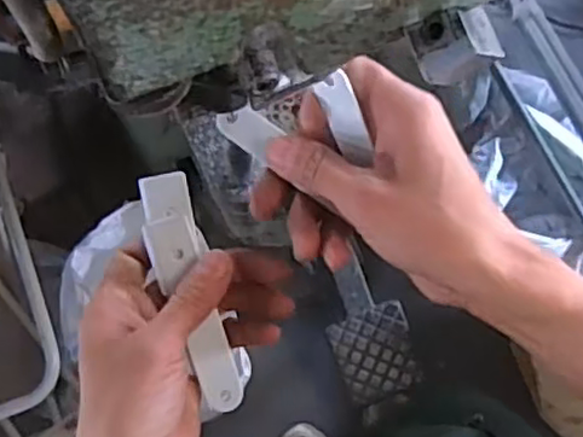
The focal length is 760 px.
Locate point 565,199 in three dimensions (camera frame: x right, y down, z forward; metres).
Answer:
(0.468, -0.032, 1.314)

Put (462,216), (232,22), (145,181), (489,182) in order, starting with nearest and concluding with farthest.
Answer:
(232,22) → (462,216) → (145,181) → (489,182)

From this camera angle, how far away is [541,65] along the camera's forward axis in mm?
1393

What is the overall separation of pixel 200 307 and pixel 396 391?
98.9 cm

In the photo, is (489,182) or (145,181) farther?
(489,182)

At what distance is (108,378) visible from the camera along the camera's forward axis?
323mm

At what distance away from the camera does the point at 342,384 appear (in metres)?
1.269

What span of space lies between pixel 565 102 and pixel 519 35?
149 mm

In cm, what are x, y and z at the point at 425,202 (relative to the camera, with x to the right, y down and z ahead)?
(5.4, -0.7, 30.8)

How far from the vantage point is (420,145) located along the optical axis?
1.036 ft

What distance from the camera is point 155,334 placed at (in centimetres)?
32.9

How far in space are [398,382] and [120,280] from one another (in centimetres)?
98.1

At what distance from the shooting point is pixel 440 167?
31.3 centimetres

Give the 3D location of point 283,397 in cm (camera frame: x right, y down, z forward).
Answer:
(-1.4, 31.0, 131.5)

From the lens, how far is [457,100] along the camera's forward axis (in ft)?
4.529

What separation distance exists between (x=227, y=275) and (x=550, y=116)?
1.148m

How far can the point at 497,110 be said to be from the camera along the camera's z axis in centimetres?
139.3

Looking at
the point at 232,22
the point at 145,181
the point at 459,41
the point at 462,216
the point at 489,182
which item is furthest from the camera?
the point at 489,182

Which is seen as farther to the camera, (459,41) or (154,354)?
(154,354)

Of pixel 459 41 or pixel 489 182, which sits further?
pixel 489 182

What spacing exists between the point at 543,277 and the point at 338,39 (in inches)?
5.03

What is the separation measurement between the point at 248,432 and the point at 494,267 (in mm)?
1090

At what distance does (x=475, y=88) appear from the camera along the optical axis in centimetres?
138.3
